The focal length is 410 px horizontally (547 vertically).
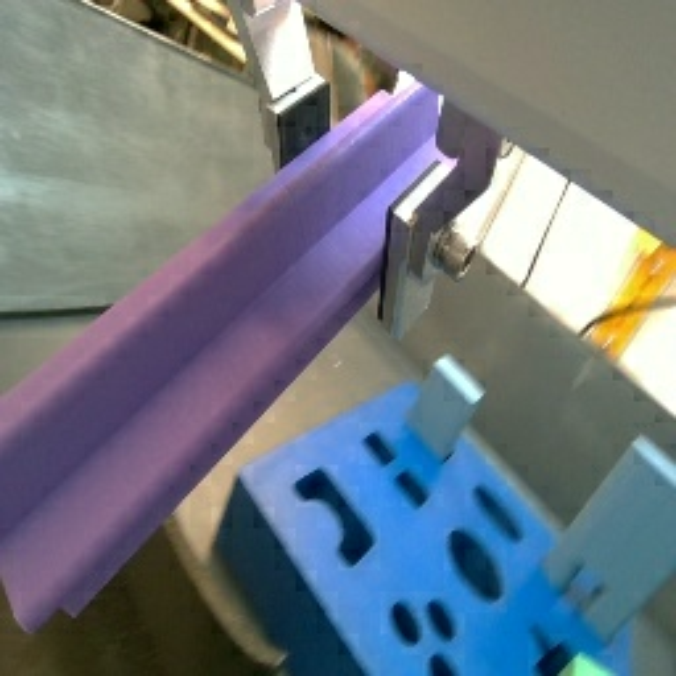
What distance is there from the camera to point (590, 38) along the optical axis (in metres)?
0.083

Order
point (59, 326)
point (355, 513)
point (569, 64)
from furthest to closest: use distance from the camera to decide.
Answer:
point (59, 326)
point (355, 513)
point (569, 64)

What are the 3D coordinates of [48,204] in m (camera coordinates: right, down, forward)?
(-0.222, -0.079, 0.322)

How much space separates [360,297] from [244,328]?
54 mm

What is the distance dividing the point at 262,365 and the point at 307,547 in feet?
0.329

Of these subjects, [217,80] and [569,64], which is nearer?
[569,64]

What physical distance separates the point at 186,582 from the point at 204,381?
7.2cm

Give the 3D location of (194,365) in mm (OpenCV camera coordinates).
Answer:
(-54, 8, 162)

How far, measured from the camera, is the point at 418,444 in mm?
348

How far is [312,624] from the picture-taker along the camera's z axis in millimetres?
212

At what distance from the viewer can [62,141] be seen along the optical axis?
0.335 metres

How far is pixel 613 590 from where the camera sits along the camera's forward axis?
0.281m

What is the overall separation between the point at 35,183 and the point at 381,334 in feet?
1.389

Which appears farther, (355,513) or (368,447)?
(368,447)

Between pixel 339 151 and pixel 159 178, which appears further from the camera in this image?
pixel 159 178

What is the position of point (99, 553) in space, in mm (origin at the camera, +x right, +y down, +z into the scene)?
(-75, 53, 133)

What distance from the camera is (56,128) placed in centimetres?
33.3

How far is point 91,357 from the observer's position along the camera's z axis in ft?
0.451

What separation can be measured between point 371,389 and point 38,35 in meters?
0.393

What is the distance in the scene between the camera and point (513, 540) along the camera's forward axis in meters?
0.336

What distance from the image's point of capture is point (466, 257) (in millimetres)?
163

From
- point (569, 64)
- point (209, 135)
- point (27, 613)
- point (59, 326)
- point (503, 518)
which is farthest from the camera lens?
point (209, 135)

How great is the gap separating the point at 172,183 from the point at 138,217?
5.0 centimetres
